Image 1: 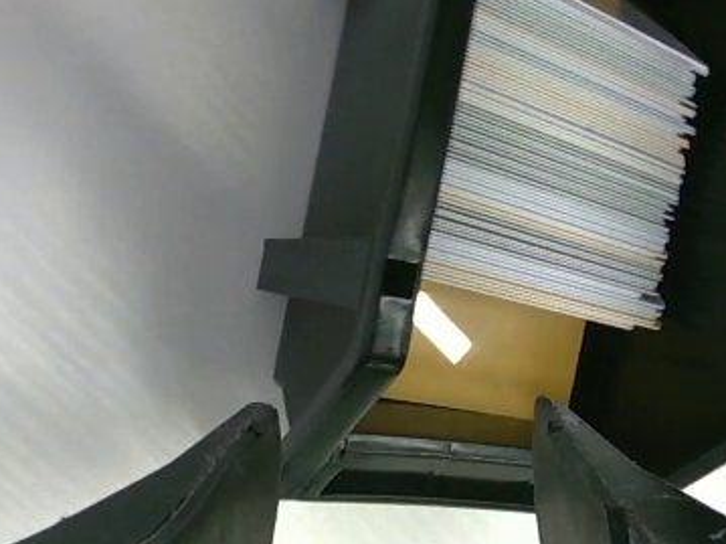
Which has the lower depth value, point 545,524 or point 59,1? point 545,524
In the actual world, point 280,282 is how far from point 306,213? approximately 29 mm
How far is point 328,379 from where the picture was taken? approximately 164 mm
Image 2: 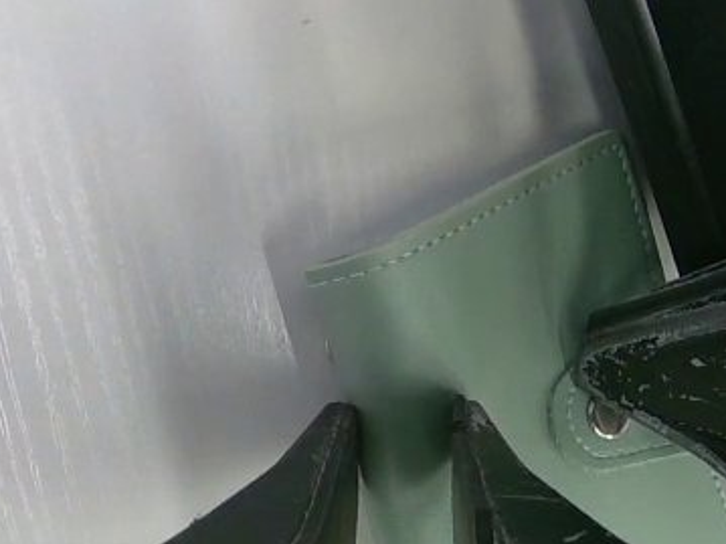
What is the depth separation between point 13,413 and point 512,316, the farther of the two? approximately 21 mm
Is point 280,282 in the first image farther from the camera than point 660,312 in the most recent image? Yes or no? yes
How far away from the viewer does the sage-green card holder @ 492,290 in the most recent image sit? approximately 149 mm
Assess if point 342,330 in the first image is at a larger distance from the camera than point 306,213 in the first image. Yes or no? no
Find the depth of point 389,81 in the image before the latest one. approximately 176 mm
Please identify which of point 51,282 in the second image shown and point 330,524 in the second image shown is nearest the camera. point 330,524 in the second image shown
